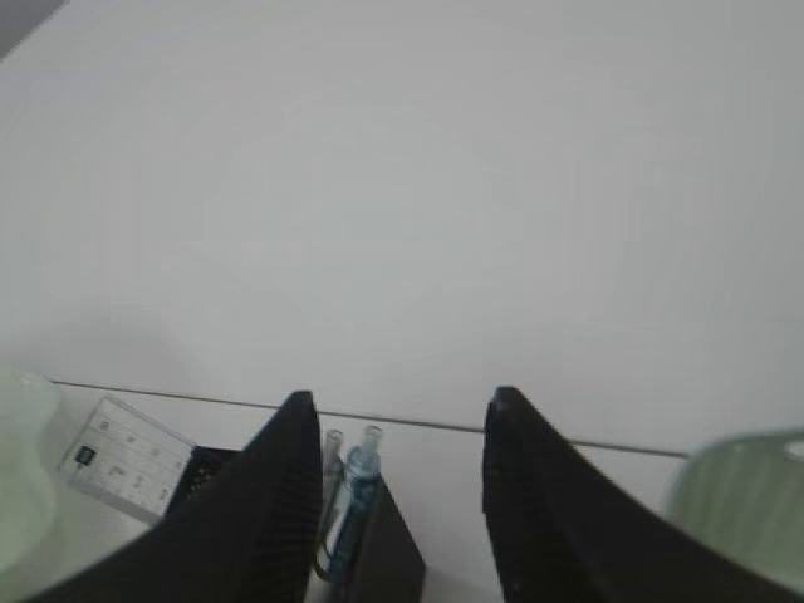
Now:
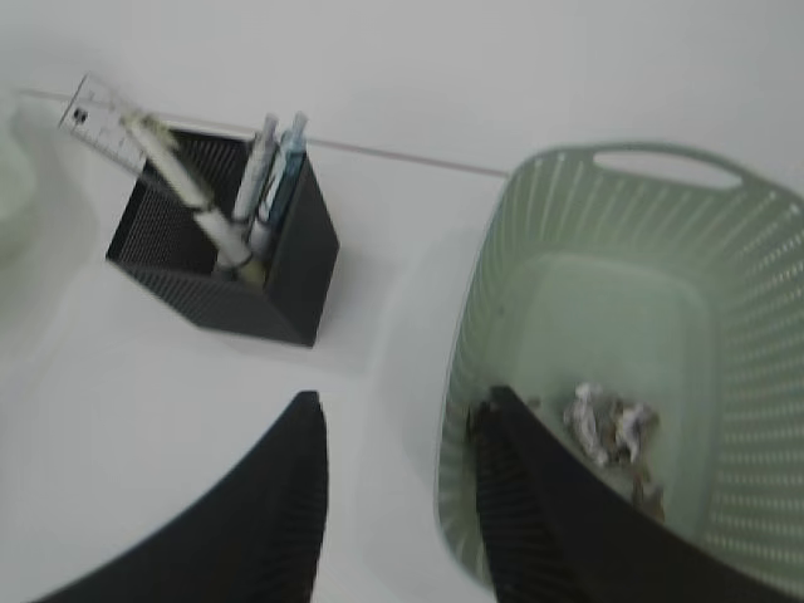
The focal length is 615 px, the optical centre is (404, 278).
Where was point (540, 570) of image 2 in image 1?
on the gripper
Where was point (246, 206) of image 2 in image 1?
hidden
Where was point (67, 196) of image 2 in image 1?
[98, 513]
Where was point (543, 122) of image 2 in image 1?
[670, 378]
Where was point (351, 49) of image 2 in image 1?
[425, 309]
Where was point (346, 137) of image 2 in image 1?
[426, 413]
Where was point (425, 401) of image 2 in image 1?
out of view
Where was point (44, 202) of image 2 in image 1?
[71, 522]
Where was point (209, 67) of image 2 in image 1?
[270, 342]
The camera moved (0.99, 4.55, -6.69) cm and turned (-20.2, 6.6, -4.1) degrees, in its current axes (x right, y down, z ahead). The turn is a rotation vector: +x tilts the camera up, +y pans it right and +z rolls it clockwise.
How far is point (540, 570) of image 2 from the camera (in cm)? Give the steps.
In image 1: it moves with the camera, so can't triangulate
Estimated depth: about 7.7 cm
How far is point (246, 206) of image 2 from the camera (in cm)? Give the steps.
In image 1: hidden, so can't triangulate
Estimated depth: about 29.1 cm
